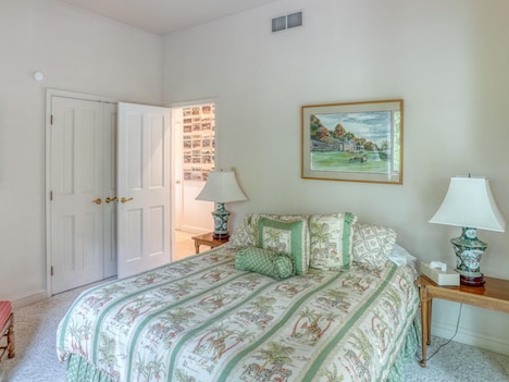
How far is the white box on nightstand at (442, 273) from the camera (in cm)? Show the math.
Endpoints: (422, 261), (458, 286)
Physical span ~ 28.5 cm
Span in pixels = sqrt((458 - 422)**2 + (286 - 261)**2) = 44 px
Focal length ~ 350 px
Distance = focal length * physical span / span in pixels = 350 * 28.5 / 44 = 226.7 cm
